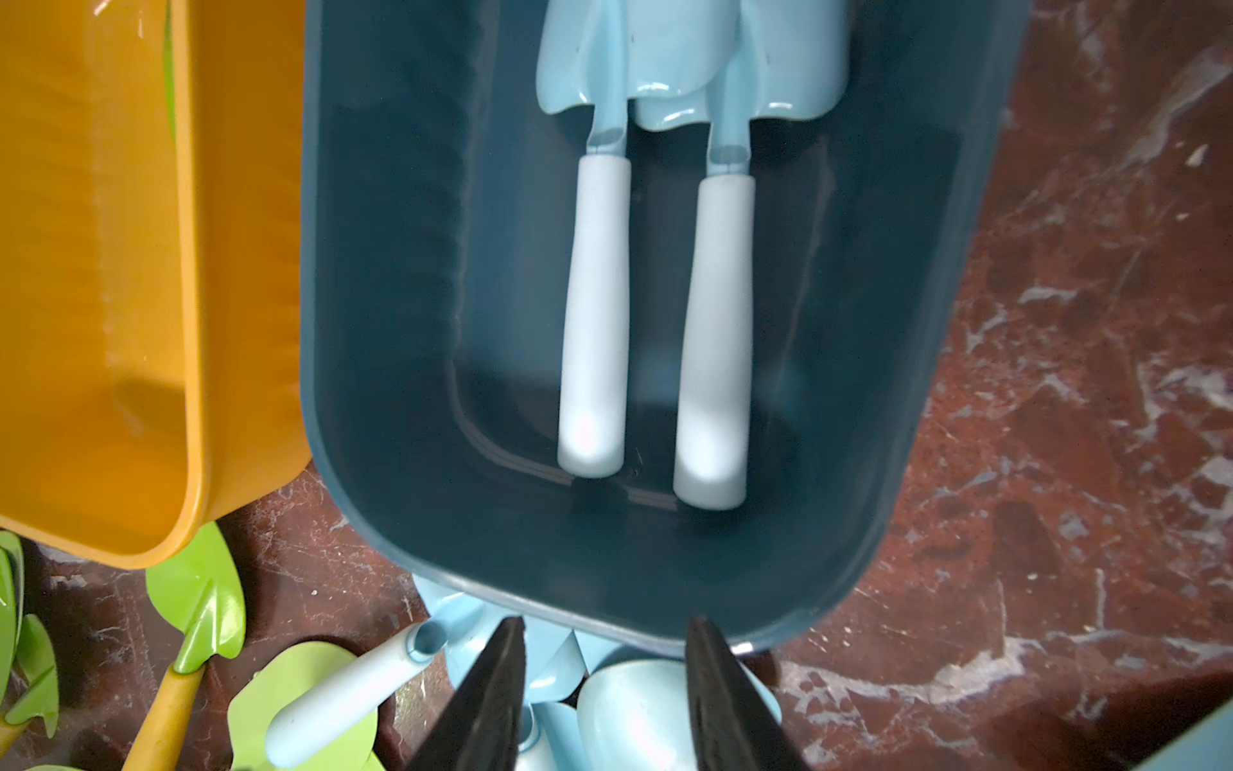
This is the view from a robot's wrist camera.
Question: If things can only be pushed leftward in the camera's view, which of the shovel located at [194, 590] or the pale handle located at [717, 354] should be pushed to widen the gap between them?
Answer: The shovel.

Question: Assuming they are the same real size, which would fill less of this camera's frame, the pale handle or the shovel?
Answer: The shovel.

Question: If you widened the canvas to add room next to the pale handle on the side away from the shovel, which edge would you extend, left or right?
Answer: Right.

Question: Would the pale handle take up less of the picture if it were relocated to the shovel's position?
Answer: Yes.

